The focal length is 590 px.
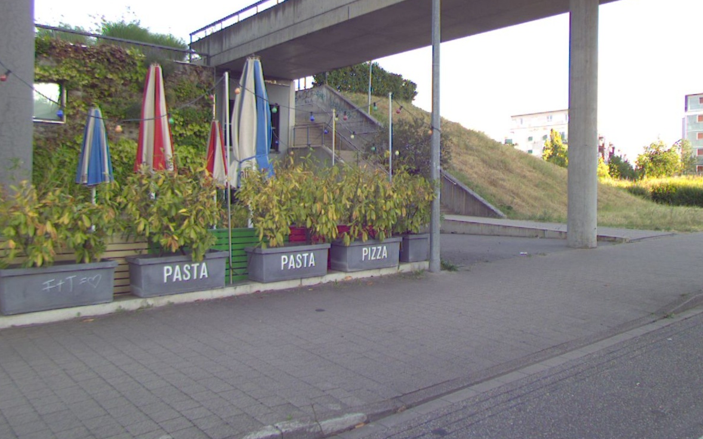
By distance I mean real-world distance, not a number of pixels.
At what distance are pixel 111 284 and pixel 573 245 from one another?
9.16 meters

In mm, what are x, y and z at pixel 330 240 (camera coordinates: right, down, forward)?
(-279, 272, 8018)

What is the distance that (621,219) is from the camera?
19103mm

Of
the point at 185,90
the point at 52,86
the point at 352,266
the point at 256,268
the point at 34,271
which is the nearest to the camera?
the point at 34,271

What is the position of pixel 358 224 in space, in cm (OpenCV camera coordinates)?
(11, 6, 848)

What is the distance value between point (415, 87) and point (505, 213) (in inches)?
539

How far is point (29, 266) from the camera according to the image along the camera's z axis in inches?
240

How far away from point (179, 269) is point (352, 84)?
22817 mm

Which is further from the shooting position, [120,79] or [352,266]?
[120,79]

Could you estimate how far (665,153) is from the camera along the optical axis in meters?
66.9

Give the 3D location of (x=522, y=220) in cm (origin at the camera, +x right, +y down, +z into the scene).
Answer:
(519, 3, 1772)

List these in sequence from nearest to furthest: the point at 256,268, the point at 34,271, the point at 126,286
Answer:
the point at 34,271
the point at 126,286
the point at 256,268

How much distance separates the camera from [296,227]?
323 inches

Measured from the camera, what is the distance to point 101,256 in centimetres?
658

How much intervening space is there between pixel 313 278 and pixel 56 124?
1413cm

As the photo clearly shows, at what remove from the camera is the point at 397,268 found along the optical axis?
347 inches

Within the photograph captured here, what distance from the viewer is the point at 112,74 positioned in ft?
63.0

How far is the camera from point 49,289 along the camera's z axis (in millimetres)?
5882

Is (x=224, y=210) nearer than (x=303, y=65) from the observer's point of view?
Yes

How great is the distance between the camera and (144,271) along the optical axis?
6.48 meters

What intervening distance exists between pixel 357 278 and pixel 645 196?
29589mm

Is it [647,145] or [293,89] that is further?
[647,145]

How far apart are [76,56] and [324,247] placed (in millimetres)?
14553
